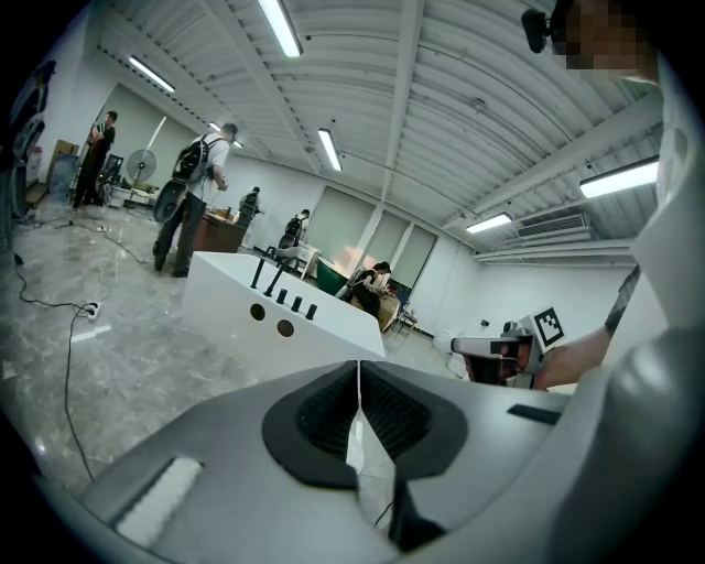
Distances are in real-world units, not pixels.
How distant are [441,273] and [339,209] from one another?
3172 millimetres

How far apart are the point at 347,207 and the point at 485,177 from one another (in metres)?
3.269

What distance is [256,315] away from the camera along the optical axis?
925 millimetres

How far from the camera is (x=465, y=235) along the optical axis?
3.714 meters

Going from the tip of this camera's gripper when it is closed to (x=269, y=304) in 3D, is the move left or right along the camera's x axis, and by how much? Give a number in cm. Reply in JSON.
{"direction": "left", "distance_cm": 51.5}

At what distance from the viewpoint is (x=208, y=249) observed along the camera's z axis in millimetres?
1588

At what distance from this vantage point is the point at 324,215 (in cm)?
434.3

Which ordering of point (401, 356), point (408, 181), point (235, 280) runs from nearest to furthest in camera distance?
point (235, 280), point (401, 356), point (408, 181)

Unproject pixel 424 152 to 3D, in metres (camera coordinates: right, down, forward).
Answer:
(1.035, -1.915, 2.037)

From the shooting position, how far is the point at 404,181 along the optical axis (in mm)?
3084

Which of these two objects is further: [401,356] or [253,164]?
[253,164]

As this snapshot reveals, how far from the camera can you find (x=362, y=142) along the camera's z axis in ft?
8.034

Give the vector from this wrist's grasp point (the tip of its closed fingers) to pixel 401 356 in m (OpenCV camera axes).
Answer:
(0.684, 1.095, 2.228)

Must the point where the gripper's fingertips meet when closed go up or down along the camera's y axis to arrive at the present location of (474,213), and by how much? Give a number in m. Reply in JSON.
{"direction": "up", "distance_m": 1.230}

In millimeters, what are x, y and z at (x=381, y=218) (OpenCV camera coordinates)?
(700, -1648, 4281)

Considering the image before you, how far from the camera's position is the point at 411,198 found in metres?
3.648

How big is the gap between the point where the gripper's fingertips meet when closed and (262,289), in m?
1.067

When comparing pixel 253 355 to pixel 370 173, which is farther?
pixel 370 173

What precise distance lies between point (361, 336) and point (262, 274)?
89.8cm

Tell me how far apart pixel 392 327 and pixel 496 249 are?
119.11 inches

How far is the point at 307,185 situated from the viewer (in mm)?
4278

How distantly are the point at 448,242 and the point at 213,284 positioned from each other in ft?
15.507

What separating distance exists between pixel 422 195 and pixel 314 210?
2.766 meters

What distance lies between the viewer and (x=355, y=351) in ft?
2.965

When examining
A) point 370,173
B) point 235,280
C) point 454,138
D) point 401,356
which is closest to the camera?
point 235,280

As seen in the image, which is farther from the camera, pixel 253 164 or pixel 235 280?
pixel 253 164

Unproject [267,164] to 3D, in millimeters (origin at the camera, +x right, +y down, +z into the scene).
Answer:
(-2779, -3645, 4280)
